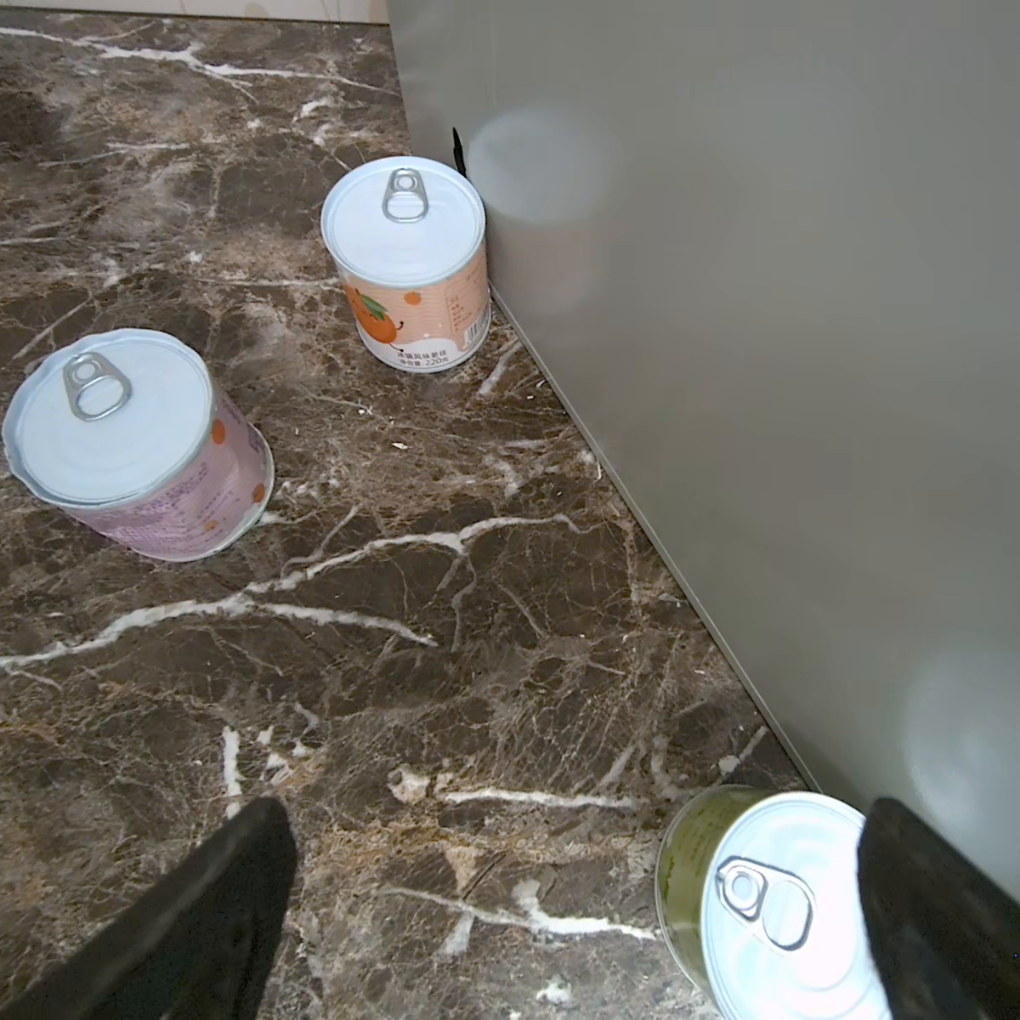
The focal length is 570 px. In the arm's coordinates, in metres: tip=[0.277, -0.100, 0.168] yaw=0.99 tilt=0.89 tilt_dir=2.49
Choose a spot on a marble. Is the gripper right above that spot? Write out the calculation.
Marble: at (382, 662)
Where the gripper would land: (533, 809)
Offset right in the image ≈ -0.069 m
Offset up in the image ≈ 0.056 m
Image right, in the arm's axes = (cos(yaw), sin(yaw)) = (cos(0.99), sin(0.99)) = (0.549, 0.836)
Image up, in the arm's axes = (-sin(yaw), cos(yaw)) = (-0.836, 0.549)
Move = offset right × image right + offset up × image up = -0.069 × (0.549, 0.836) + 0.056 × (-0.836, 0.549) = (-0.085, -0.027) m
Target = tip + move = (0.277, -0.100) + (-0.085, -0.027) = (0.192, -0.127) m
Length of the move = √((-0.085)² + (-0.027)²) = 0.089 m
Lined up (within 0.02 m)? 0.089 ≥ 0.02, so no
